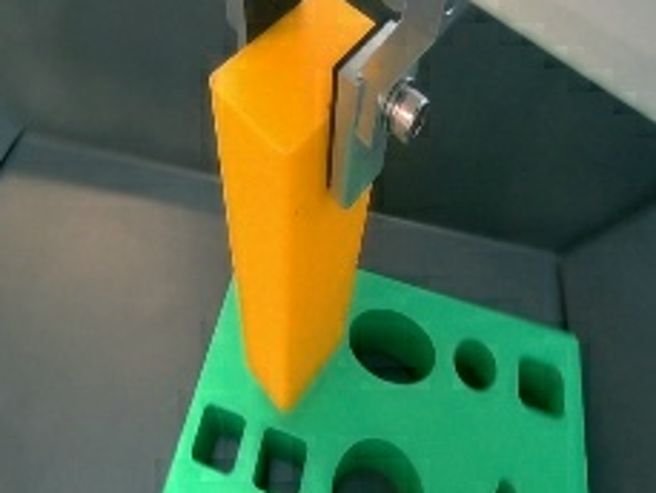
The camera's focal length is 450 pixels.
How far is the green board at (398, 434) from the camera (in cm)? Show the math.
Real size ≈ 23.8 cm
Edges: (184, 434), (582, 434)
Apparent size = 582 − 184 = 398 px
Distance = focal length × real size ÷ apparent size = 450 × 23.8 ÷ 398 = 26.9 cm
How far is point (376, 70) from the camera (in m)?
0.111
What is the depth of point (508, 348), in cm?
28.9
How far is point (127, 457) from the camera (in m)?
0.315
